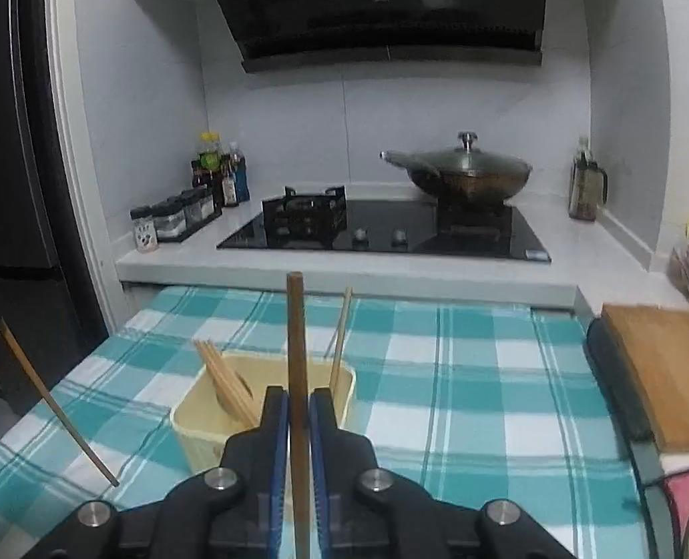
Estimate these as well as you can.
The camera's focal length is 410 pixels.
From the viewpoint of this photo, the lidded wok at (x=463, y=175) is 834mm away.
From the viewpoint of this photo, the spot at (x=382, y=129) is 1214mm away.
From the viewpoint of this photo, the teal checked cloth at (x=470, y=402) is 522mm away.
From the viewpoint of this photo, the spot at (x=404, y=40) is 992mm away.
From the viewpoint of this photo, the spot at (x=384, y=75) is 1138mm away.
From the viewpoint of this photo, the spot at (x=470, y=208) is 924mm away.
